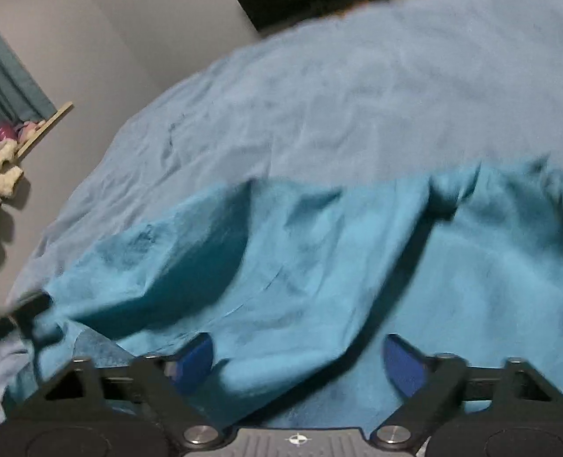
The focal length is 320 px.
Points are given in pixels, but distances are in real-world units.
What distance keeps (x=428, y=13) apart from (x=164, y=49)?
227.9cm

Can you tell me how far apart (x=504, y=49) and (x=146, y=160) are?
748mm

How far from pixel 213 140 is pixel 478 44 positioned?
19.51 inches

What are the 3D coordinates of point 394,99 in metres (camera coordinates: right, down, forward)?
(0.160, -0.190, 0.435)

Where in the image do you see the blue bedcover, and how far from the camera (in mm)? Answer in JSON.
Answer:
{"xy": [384, 86], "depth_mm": 472}

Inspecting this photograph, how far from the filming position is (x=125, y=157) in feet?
2.846

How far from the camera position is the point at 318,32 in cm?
80.2

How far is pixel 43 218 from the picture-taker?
5.467ft

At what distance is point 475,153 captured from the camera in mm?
304

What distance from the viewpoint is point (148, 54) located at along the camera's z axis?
89.82 inches

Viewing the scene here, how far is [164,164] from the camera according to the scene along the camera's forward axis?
63.0 centimetres

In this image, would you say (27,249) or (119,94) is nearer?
(27,249)

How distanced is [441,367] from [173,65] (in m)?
2.766

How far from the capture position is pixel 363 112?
0.450m

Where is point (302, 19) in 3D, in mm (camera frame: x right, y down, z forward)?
(109, -1239, 1662)

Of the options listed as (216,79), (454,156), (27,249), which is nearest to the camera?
(454,156)

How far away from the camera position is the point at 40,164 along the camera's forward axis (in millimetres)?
1676

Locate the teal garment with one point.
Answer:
[340,262]

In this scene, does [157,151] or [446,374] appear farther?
[157,151]
